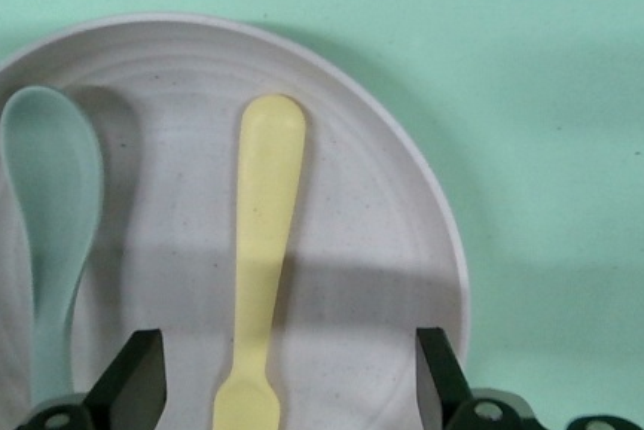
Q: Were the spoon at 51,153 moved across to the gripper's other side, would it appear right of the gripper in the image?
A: Yes
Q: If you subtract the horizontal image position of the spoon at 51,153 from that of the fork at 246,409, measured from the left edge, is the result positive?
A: Yes
